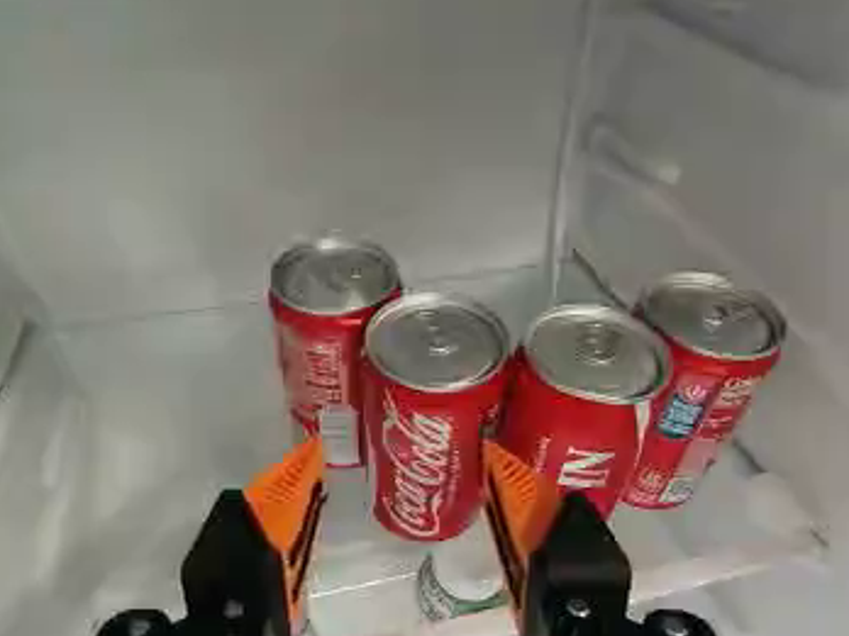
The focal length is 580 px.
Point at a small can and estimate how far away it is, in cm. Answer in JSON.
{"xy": [725, 332], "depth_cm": 22.4}
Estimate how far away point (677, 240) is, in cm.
33.1
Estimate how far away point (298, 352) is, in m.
0.25
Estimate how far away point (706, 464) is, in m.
0.26
